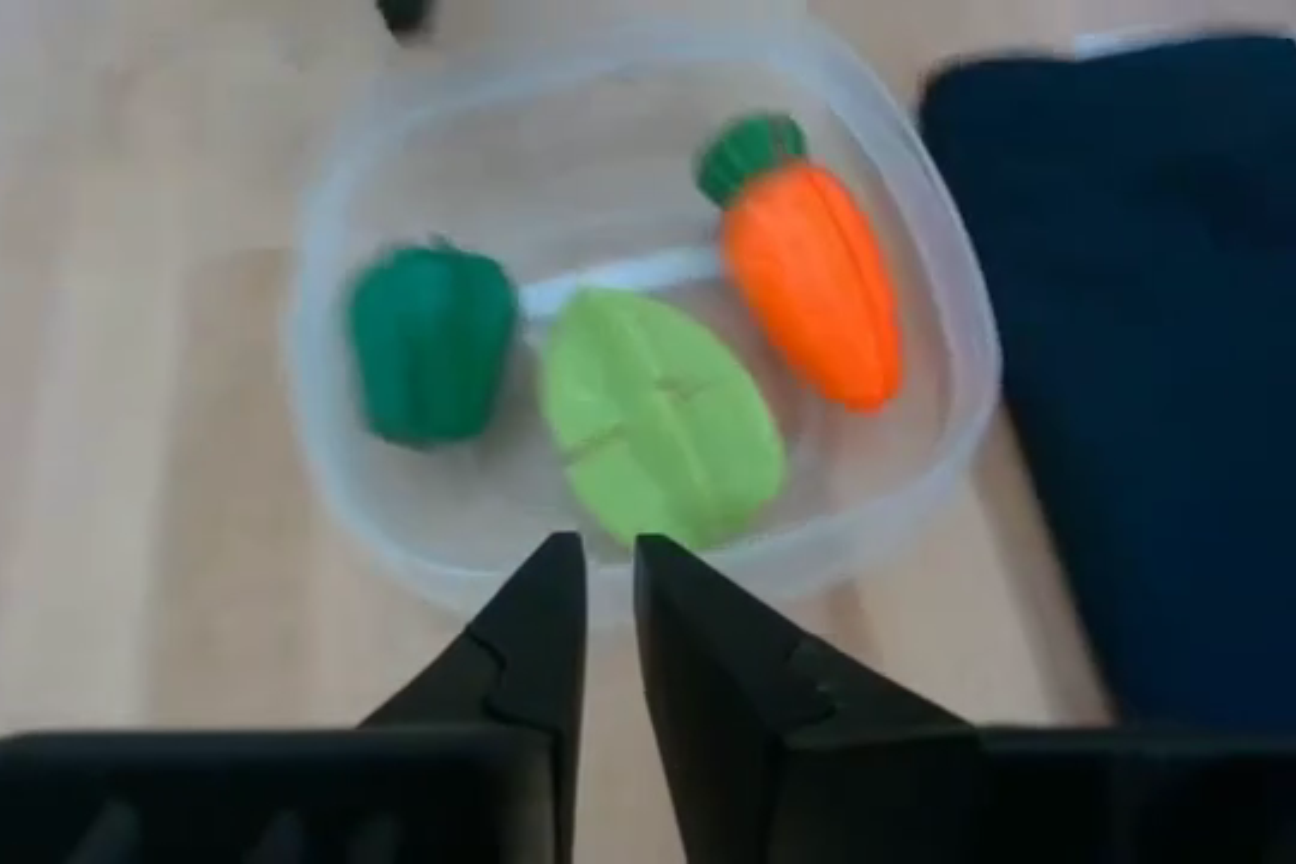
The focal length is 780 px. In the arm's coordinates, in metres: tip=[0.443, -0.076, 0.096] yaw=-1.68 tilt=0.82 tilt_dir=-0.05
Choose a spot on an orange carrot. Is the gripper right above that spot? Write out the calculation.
Orange carrot: at (812, 265)
Where the gripper would land: (612, 690)
Error right in the image ≈ 0.055 m
Error up in the image ≈ 0.097 m
Image right, in the arm's axes = (cos(yaw), sin(yaw)) = (cos(-1.68), sin(-1.68)) = (-0.109, -0.994)
Image up, in the arm's axes = (-sin(yaw), cos(yaw)) = (0.994, -0.109)
Move = error right × image right + error up × image up = 0.055 × (-0.109, -0.994) + 0.097 × (0.994, -0.109) = (0.090, -0.065) m
Target = tip + move = (0.443, -0.076) + (0.090, -0.065) = (0.533, -0.141) m
Length of the move = √(0.090² + (-0.065)²) = 0.111 m
Lined up (within 0.02 m)? 0.111 ≥ 0.02, so no
